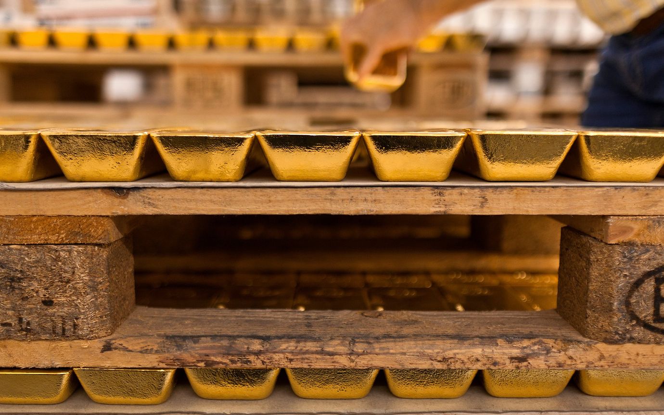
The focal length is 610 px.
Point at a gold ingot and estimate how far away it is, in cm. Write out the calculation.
Position in the image: (103, 155)
Endpoints: (48, 148), (161, 162)
Size in pixels = sqrt((161 - 48)^2 + (162 - 148)^2) = 114 px
True size ≈ 8.5 cm
Distance from the camera = focal length * true size / size in pixels = 610 * 8.5 / 114 = 45.5 cm
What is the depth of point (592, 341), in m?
0.478
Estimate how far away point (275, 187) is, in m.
0.457
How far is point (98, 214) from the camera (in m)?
0.457
